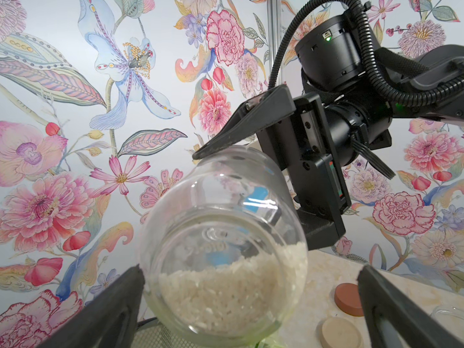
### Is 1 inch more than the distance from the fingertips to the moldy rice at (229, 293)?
yes

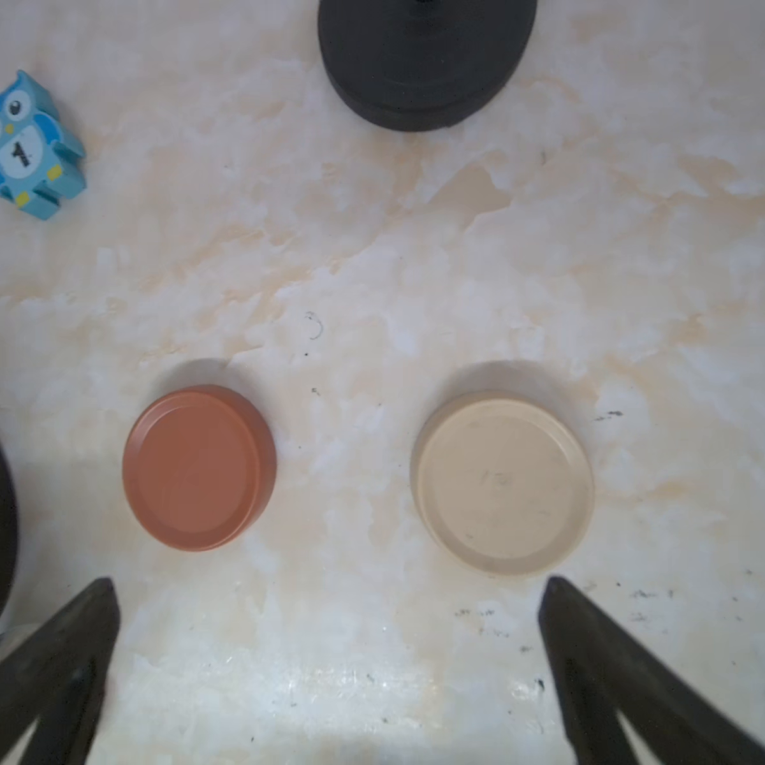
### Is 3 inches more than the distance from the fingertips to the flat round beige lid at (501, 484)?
no

